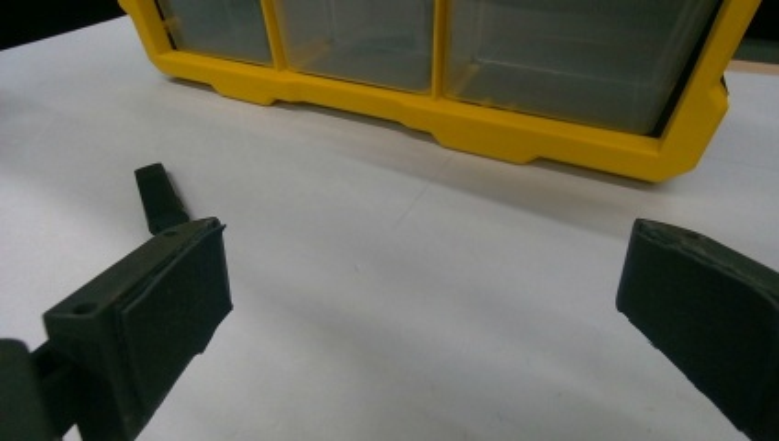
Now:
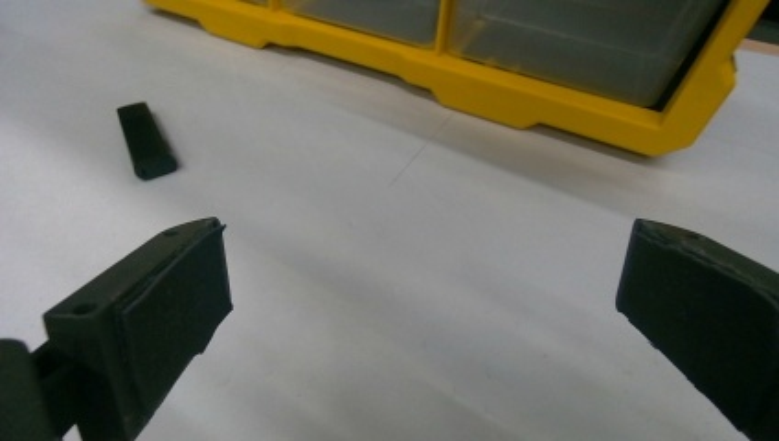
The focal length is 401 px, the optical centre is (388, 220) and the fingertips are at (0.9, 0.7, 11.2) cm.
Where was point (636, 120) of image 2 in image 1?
[635, 148]
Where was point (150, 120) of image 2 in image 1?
[165, 178]
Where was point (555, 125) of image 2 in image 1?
[556, 158]
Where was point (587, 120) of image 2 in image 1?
[586, 151]
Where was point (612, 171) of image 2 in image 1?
[617, 200]
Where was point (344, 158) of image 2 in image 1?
[348, 204]
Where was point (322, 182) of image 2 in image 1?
[327, 229]
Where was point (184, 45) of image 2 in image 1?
[198, 107]
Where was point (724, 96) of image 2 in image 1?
[719, 119]
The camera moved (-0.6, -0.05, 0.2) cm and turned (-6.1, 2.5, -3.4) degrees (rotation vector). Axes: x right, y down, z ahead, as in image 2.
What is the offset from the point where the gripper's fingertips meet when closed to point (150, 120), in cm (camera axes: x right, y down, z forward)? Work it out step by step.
Same point in image 1: (165, 178)
Lens distortion: small
Without the rotation = (165, 178) rotated by (6.1, -2.5, 3.4) degrees = (141, 118)
Parallax in x = 141 - 150 = -9 px, too small to triangulate
Depth by eye ≈ 20.6 cm
Right of the camera ≈ -12.4 cm
Down from the camera ≈ -5.2 cm
From the fingertips = (right, down, depth) - fingertips = (-12.4, -5.2, 20.6) - (0.9, 0.7, 11.2) = (-13.3, -5.9, 9.4) cm
Between the fingers? no
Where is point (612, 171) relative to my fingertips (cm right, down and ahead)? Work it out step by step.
Same point in image 1: (617, 200)
Lens distortion: small
Without the rotation = (617, 200) rotated by (6.1, -2.5, 3.4) degrees = (598, 171)
Parallax in x = 598 - 612 = -14 px
Pixels from centre = 598 - 388 = 210 px
Depth = (focal length × move right - pixels from centre × move ahead) / parallax = (401 × (-0.6) - 210 × 0.2) / (-14) = (-240.6 - 42) / (-14) = -282.6 / (-14) = 20.2 cm
Right of the camera = (x - centre x) × depth / focal length = (612 - 388) × 20.2 / 401 = 11.3 cm
Down from the camera = (y - centre y) × depth / focal length = (171 - 220) × 20.2 / 401 = -2.5 cm
From the fingertips = (right, down, depth) - fingertips = (11.3, -2.5, 20.2) - (0.9, 0.7, 11.2) = (10.4, -3.2, 9.0) cm
Between the fingers? no
